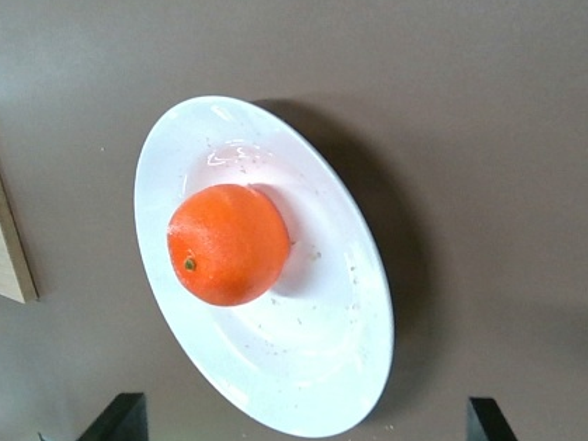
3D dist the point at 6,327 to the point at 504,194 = 801 mm
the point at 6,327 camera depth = 835 mm
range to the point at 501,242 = 255 mm
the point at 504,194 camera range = 247 mm
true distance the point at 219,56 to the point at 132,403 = 254 mm
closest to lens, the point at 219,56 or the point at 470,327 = the point at 470,327
